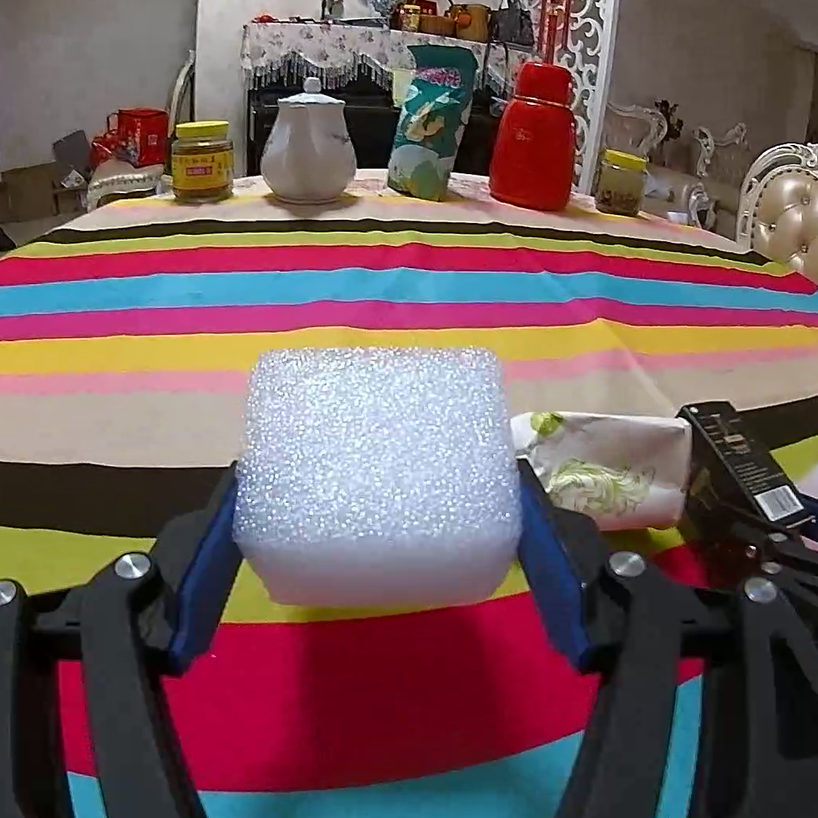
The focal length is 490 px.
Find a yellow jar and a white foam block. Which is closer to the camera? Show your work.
Yellow jar: pixel (201, 163), depth ≈ 59.4 cm
White foam block: pixel (374, 470), depth ≈ 10.8 cm
Compare the depths: 10.8 < 59.4
Closer: white foam block
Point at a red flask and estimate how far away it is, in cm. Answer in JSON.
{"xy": [532, 139], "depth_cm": 67.4}
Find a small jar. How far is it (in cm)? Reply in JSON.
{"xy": [619, 182], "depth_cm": 74.2}
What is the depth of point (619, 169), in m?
0.733
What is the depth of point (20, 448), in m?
0.214
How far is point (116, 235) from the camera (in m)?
0.491
